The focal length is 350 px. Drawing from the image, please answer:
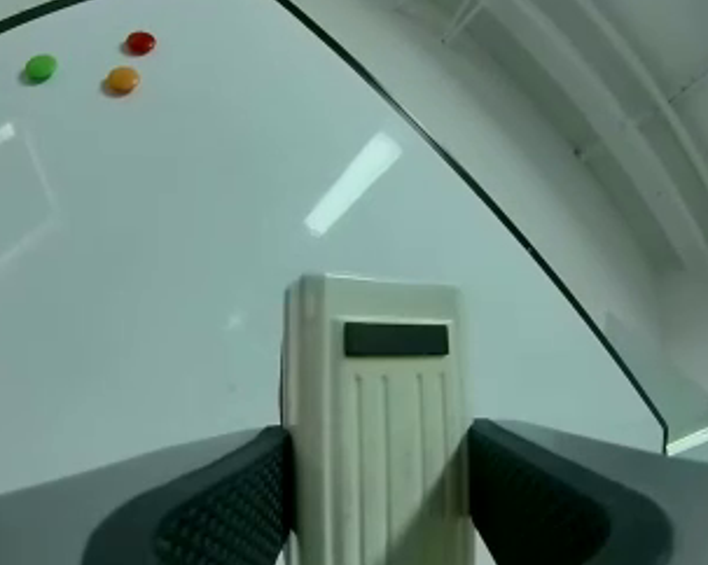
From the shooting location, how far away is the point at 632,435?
0.52 meters

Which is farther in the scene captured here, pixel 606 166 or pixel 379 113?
pixel 606 166

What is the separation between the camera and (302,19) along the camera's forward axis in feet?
1.42

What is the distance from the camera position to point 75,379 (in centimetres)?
20.6

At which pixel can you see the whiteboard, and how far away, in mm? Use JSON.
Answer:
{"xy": [85, 278], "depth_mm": 228}

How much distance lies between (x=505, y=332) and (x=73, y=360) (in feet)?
1.46

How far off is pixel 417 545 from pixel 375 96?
494 mm

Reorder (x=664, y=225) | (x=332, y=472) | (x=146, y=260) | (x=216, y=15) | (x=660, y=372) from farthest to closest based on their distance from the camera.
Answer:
(x=664, y=225)
(x=660, y=372)
(x=216, y=15)
(x=146, y=260)
(x=332, y=472)

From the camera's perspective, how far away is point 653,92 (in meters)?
1.36

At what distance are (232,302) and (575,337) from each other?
1.695 ft

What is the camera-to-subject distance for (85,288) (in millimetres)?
226

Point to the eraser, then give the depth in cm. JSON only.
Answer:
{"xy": [375, 437], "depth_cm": 8.7}

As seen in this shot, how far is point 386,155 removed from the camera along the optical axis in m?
0.42

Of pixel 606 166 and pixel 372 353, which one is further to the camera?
pixel 606 166

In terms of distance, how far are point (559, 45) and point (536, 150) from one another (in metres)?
0.55

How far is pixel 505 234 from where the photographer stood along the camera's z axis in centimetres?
49.6

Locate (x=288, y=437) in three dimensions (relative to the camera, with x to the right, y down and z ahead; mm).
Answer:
(-17, 41, 89)

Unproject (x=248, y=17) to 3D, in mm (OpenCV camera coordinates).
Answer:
(-144, -350, 387)

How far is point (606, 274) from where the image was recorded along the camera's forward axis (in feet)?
4.99
